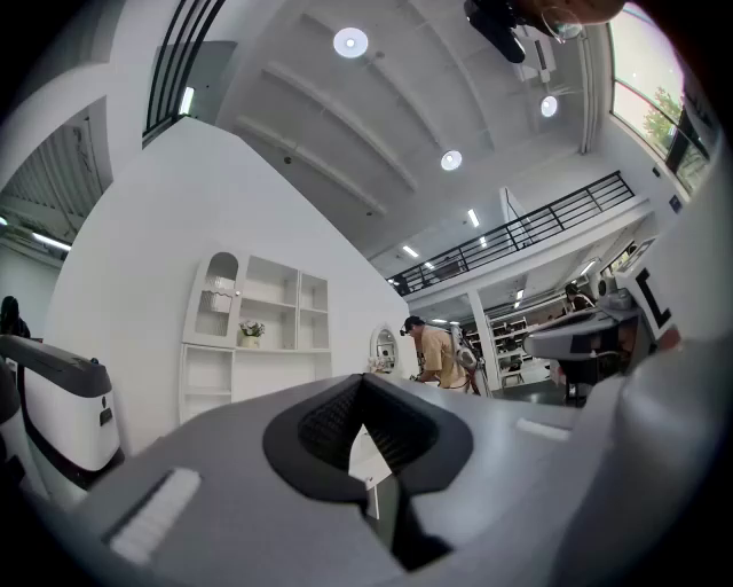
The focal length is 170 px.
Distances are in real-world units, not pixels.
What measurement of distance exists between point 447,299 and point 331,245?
12.541 ft

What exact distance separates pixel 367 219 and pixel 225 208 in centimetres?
540.7

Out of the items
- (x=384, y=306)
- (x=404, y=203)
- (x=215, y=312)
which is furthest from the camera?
(x=404, y=203)

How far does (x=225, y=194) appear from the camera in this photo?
1232 millimetres

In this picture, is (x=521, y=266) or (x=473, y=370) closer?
(x=473, y=370)

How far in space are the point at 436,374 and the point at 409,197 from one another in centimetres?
555.4

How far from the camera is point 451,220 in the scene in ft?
18.284

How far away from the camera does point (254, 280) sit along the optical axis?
126.4 centimetres

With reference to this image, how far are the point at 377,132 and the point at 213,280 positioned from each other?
526.6cm

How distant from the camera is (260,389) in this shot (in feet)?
3.389

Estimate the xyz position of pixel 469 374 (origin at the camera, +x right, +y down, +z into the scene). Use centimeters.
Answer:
(97.1, 75.7, 133.7)

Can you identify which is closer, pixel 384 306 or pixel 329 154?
pixel 384 306

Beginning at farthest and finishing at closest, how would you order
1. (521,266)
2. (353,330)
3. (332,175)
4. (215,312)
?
(332,175) > (521,266) > (353,330) > (215,312)

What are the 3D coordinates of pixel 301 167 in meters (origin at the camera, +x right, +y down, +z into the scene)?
(-1.687, -3.462, 4.119)

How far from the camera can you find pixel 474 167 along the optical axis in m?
4.041

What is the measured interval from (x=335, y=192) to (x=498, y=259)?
507.0 centimetres

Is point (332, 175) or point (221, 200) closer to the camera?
point (221, 200)

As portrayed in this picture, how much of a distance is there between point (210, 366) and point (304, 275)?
3.148 ft

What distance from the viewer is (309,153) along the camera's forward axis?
3.959m

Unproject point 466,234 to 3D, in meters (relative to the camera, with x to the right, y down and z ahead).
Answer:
(3.632, -1.969, 5.318)

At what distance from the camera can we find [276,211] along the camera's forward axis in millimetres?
1644

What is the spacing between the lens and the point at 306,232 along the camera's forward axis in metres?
1.877

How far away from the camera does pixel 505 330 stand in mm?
3733
